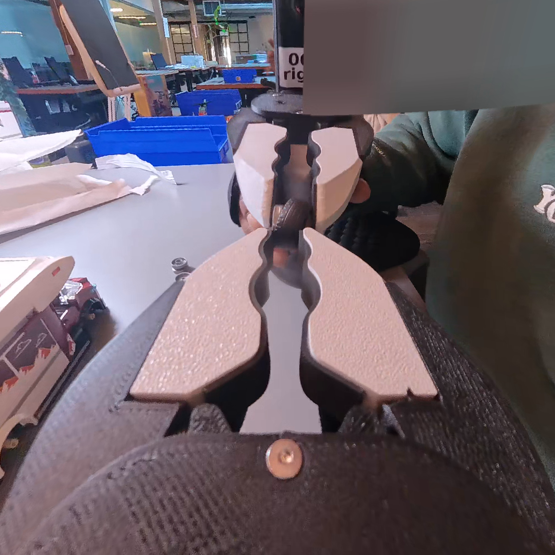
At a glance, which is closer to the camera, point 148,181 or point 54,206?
point 54,206

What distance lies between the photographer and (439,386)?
0.218 ft

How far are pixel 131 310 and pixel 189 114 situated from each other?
1.457 metres

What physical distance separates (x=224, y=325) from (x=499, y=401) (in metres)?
0.065

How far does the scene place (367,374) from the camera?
0.069 meters

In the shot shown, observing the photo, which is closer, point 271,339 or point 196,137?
point 271,339

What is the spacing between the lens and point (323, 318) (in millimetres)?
83

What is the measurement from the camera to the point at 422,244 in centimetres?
36.1

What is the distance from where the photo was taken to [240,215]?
0.243m

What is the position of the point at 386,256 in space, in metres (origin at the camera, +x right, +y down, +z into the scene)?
(0.118, -0.024, 0.321)

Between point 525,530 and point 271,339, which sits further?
point 271,339

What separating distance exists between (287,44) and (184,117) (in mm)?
720

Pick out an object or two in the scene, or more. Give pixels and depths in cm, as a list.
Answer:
- small black toy wheel [290, 214]: 13.0 cm
- grey table [145, 236]: 40.7 cm

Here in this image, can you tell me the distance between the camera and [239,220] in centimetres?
25.1

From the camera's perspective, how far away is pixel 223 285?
0.309 feet

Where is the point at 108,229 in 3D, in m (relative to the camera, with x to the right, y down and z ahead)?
(-0.238, -0.069, 0.425)

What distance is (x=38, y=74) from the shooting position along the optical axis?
3.504 m

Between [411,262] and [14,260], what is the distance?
0.358 meters
